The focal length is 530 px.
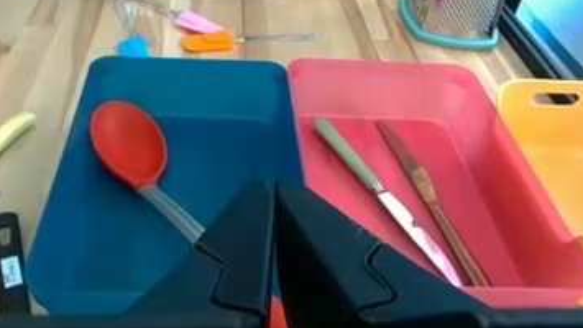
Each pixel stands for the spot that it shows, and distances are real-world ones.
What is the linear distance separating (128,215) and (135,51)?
23.4cm

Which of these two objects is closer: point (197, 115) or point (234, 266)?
point (234, 266)

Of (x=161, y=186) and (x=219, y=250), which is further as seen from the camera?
(x=161, y=186)

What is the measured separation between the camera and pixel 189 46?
61.5cm

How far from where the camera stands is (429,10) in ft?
2.214

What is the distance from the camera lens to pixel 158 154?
47.3cm

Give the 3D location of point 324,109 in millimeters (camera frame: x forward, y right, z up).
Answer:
(549, 32, 57)

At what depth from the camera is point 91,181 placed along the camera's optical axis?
443mm

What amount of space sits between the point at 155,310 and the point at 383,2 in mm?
750

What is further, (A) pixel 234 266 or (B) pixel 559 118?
(B) pixel 559 118

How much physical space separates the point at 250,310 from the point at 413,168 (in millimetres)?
469

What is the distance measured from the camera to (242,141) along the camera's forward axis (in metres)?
0.517

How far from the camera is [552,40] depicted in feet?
7.892

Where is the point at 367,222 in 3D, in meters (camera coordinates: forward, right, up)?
(0.470, 0.062, -0.048)

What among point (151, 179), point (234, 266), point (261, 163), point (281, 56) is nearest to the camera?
point (234, 266)

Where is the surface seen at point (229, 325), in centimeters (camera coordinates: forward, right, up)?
(3.8, -0.4, -1.1)

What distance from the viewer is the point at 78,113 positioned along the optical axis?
16.66 inches

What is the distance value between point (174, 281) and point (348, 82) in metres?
0.483

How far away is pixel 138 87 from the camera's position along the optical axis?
50.1cm

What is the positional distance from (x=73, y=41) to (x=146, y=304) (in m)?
0.608

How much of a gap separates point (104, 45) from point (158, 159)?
0.211 meters

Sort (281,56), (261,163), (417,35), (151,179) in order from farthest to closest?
(417,35) → (281,56) → (261,163) → (151,179)

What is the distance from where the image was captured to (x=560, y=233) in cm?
41.0
